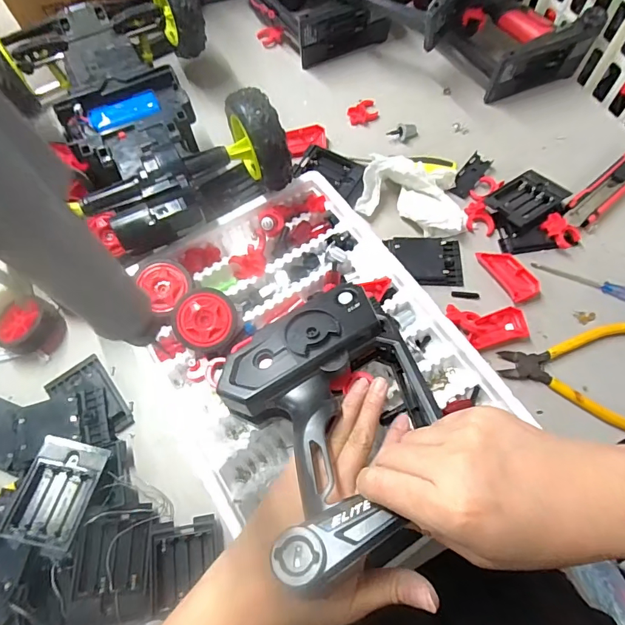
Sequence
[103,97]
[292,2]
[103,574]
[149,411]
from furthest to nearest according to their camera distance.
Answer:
[292,2] > [103,97] > [149,411] > [103,574]

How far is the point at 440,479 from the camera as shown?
0.21 m

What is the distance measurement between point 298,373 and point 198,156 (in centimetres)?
23.2

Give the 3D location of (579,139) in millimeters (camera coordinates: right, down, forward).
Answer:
(325, -210, 526)

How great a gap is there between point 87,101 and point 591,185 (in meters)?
0.56

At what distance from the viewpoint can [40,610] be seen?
13.40 inches

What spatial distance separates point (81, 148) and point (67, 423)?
0.26m

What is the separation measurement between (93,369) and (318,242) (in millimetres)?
255

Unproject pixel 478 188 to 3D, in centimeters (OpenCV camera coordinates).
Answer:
(19.2, -14.3, 50.1)

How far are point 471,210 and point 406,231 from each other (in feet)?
0.24

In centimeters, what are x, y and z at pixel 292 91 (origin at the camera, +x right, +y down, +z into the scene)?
(-2.7, -29.5, 58.0)

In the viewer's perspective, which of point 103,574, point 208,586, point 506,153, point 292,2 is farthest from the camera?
point 292,2

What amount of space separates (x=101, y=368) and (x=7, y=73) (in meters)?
0.33

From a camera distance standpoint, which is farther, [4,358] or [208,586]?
[4,358]

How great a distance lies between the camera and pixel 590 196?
0.48m

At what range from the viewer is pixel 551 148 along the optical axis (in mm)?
522

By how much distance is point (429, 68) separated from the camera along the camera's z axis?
58.2 cm

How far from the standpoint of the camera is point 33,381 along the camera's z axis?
0.42 metres

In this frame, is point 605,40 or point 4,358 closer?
point 4,358

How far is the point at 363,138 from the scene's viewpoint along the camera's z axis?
53.8 cm

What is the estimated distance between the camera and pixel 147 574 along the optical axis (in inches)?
13.69

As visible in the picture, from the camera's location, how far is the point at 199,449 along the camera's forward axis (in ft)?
1.18

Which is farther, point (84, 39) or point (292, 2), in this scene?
point (292, 2)
